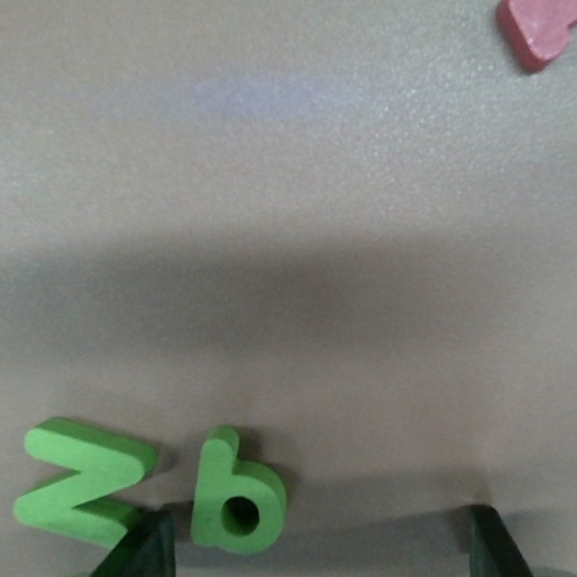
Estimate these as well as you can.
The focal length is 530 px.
In end-effector terms, how much left/right and up/down until the tool tip points at the small green letter at (240, 497), in mm? Roughly is fine.
Answer: 22 millimeters to the left, 15 millimeters up.
At what distance from the camera does the small green letter at (240, 497) appear, in mm? Roughly is fine.
Answer: Approx. 146 millimeters.
